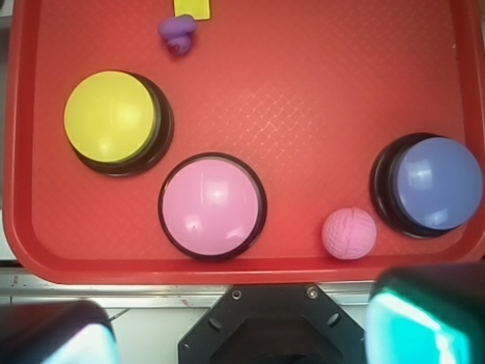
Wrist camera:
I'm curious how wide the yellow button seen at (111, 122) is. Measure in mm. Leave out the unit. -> 67
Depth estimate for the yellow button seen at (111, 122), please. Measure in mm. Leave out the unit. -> 245
